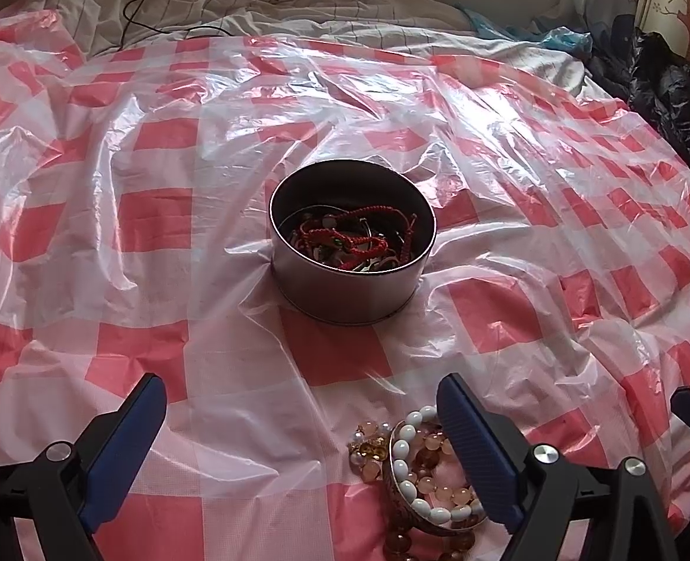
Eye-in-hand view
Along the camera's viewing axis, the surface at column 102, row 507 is 2.2 in out.
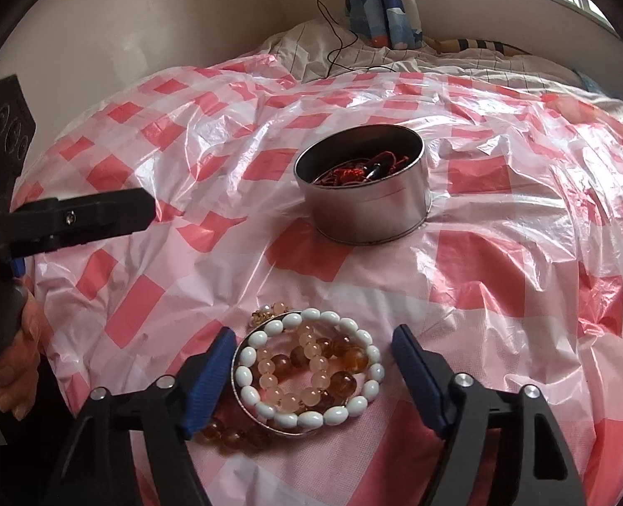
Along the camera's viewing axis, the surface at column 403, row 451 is 2.8 in out.
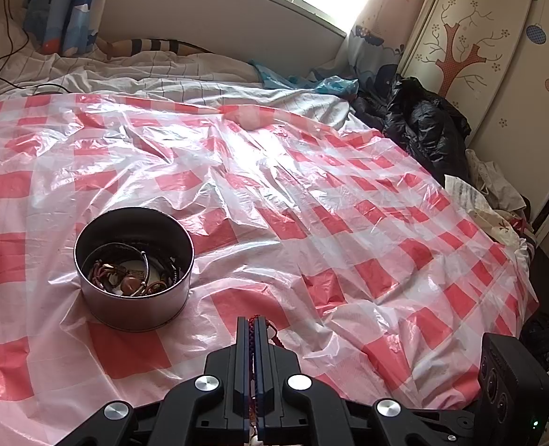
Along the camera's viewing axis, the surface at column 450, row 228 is 24.0 in out.
